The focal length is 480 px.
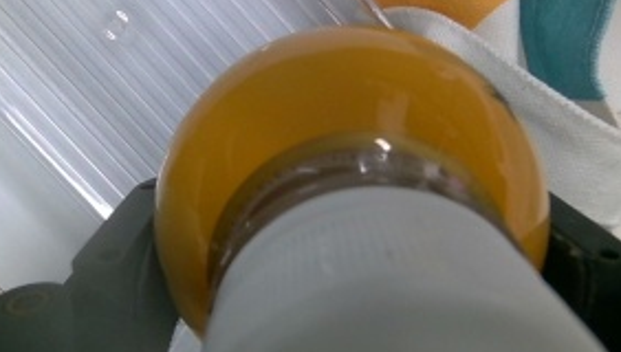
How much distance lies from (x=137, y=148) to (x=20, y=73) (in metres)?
0.068

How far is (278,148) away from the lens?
0.075 metres

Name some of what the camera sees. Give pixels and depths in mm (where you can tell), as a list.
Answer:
- ribbed tray (78, 34): 219 mm
- bottle (353, 133)

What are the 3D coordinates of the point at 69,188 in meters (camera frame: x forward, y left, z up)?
(0.235, 0.121, -0.006)

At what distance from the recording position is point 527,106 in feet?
0.395

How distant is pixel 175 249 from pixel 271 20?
0.505ft

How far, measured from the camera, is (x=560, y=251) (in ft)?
0.267

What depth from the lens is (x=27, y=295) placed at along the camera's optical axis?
6.6 centimetres

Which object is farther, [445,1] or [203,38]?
[203,38]

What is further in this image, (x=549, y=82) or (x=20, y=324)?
(x=549, y=82)

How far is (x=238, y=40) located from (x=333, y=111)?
151mm

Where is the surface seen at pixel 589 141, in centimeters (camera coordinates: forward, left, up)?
(11.6, -6.6, 0.8)

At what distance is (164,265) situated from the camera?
0.270 feet

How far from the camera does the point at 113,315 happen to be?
72 mm

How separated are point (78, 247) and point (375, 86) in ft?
0.712

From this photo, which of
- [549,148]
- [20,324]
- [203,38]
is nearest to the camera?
[20,324]

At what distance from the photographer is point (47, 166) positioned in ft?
0.767

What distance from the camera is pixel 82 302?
70 mm
